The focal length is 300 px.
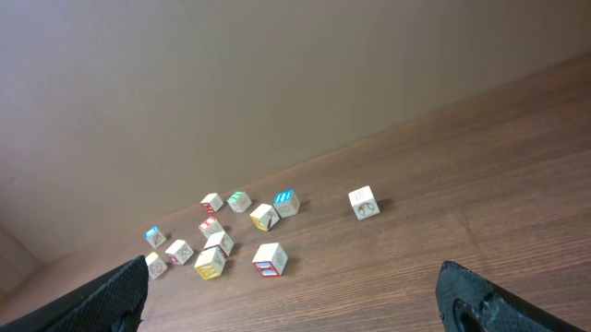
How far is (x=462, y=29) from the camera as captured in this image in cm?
51.1

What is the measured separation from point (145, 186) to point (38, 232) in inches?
15.95

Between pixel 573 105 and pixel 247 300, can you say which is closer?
pixel 247 300

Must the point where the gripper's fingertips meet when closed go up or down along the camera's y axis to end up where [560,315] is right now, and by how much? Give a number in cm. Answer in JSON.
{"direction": "down", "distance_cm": 7.1}

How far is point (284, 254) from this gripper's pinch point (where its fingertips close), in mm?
305

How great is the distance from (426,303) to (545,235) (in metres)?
0.12

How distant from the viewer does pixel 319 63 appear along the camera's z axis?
1.835ft

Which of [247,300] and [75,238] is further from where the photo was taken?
[75,238]

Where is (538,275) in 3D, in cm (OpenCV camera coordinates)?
(19.8, 8.9, 23.8)

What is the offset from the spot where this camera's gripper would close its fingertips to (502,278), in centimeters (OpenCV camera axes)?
(17.6, 6.1, 15.3)

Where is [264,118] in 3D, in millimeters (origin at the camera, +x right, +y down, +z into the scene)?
(-58, -96, 619)

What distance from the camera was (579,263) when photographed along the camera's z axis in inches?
9.15

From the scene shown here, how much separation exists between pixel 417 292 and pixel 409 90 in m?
0.40

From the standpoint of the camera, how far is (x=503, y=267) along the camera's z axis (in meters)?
0.26

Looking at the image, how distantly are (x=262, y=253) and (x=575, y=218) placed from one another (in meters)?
0.32

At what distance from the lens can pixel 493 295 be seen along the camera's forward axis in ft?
0.23

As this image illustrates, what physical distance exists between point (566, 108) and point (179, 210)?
0.76 meters

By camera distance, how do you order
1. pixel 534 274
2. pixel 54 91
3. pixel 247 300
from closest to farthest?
pixel 534 274, pixel 247 300, pixel 54 91

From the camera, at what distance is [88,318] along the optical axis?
0.07m

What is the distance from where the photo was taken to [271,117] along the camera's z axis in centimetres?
61.7

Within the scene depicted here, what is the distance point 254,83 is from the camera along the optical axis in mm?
589

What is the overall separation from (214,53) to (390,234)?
453 mm

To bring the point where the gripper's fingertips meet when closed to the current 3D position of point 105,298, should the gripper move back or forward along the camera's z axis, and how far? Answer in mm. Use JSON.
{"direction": "back", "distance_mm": 21}

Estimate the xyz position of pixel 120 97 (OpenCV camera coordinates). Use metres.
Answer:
(-0.365, -0.144, 0.630)

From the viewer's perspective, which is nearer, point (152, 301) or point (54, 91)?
point (152, 301)

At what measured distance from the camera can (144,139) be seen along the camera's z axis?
670 millimetres

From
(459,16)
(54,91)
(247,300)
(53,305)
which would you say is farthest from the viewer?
(54,91)
